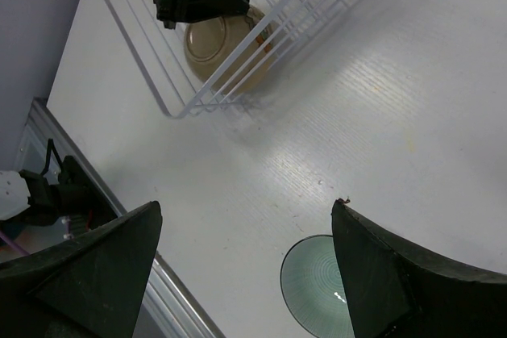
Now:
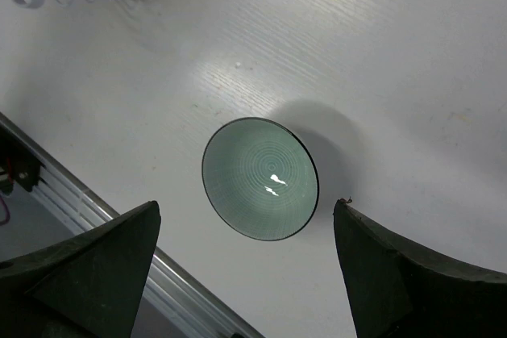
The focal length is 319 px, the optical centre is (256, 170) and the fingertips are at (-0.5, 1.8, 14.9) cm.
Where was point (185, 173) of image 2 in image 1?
[254, 259]
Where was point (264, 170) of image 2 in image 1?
[331, 275]
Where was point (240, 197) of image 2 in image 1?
[307, 295]
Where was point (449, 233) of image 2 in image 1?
out of view
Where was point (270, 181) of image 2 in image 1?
[335, 286]
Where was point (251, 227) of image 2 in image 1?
[317, 326]
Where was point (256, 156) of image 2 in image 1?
[326, 261]
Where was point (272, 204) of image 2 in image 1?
[335, 307]
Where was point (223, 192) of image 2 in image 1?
[295, 288]
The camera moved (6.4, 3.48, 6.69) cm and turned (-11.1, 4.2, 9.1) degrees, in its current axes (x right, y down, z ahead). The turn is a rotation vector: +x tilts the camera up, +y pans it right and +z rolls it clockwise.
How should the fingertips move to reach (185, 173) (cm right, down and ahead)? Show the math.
Same point in image 1: (254, 259)
Lens distortion: small
Corrected for the turn = (254, 259) rotated by (11.1, -4.2, -9.1) degrees = (240, 196)
Disparity in x = 240 - 185 = 55 px
Pixels from centre = 240 - 256 = -16 px
Depth = (focal length · move right - pixels from centre · move ahead) / disparity = (319 · 6.4 - (-16) · 6.69) / 55 = (2041.6 - (-107.04)) / 55 = 2148.64 / 55 = 39.1 cm
Right of the camera = (x - centre x) · depth / focal length = (185 - 256) · 39.1 / 319 = -8.7 cm
Down from the camera = (y - centre y) · depth / focal length = (173 - 170) · 39.1 / 319 = 0.4 cm
From the fingertips = (right, down, depth) - fingertips = (-8.7, 0.4, 39.1) - (-0.5, 1.8, 14.9) = (-8.2, -1.4, 24.2) cm
If I closed now, would that point be between the fingertips? no
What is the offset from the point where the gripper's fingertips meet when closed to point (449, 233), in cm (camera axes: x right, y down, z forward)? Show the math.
Same point in image 1: out of view, so can't triangulate
Depth by eye ≈ 27.3 cm
Right of the camera ≈ 16.7 cm
Down from the camera ≈ 5.5 cm
From the fingertips = (right, down, depth) - fingertips = (16.7, 5.5, 27.3) - (-0.5, 1.8, 14.9) = (17.2, 3.7, 12.4) cm
If I closed now, would that point be between the fingertips? no
